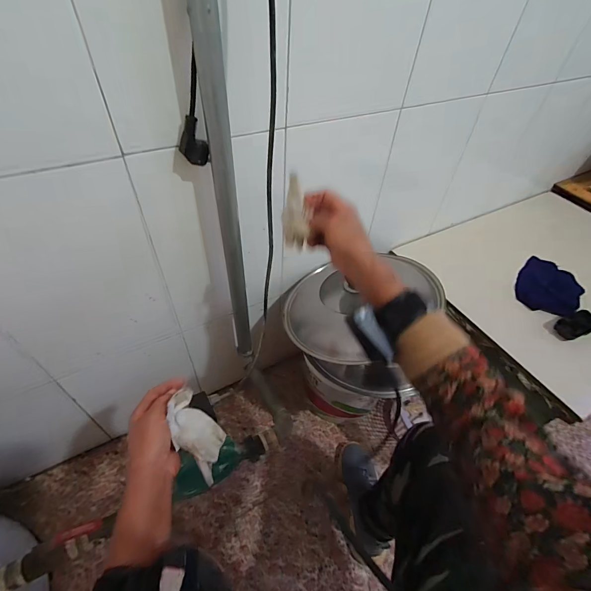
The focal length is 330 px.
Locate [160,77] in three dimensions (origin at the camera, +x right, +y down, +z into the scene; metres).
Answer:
(-0.169, -0.274, 0.418)

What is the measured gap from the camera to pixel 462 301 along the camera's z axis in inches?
45.93

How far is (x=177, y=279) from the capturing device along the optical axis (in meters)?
0.623

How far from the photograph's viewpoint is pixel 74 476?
823 mm

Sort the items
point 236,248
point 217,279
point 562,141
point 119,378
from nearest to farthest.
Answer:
point 236,248 < point 217,279 < point 119,378 < point 562,141

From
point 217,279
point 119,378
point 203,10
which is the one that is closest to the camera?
point 203,10

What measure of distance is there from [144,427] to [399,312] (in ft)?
1.056

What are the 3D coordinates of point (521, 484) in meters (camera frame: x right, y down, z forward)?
(0.162, 0.136, 0.239)

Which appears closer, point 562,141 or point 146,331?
point 146,331

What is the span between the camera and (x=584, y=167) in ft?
4.079

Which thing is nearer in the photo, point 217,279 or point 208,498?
point 217,279

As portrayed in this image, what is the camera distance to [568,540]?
0.193 metres

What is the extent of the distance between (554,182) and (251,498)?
1414mm

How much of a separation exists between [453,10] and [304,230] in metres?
0.600

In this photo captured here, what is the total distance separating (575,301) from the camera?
0.815 meters

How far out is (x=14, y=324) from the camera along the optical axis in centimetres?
54.2

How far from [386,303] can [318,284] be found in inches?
13.21

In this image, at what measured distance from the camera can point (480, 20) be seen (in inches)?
25.78

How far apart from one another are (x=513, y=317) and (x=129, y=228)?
1.061 meters

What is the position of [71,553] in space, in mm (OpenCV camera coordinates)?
(-371, 427, 551)

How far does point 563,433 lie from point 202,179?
3.860ft

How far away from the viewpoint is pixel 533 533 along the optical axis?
0.699 feet

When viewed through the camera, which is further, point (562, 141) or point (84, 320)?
point (562, 141)
